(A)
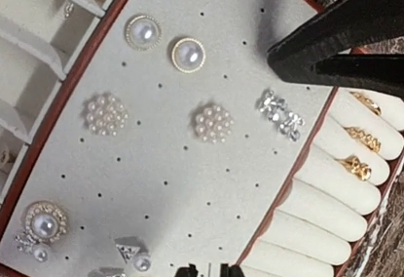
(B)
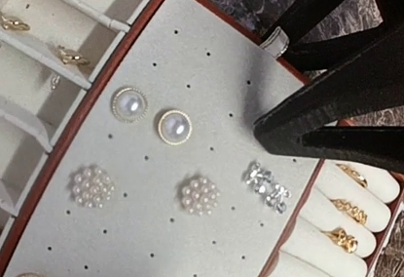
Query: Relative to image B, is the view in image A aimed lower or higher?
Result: lower
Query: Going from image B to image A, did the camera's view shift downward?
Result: yes
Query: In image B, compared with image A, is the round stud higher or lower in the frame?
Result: lower
